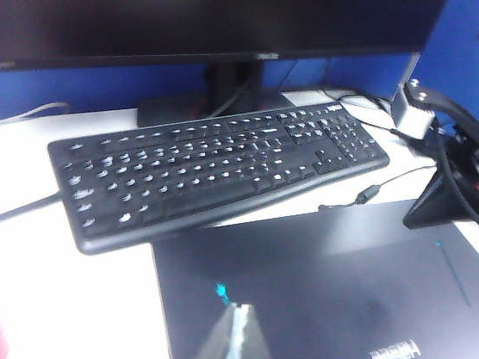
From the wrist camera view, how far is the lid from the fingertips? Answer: approx. 11.9 inches
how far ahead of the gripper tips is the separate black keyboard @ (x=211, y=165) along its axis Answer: approx. 13.1 inches
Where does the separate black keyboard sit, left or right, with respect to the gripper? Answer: left
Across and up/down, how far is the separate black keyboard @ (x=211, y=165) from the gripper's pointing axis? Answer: 2.9 inches to the left, then 6.2 inches down
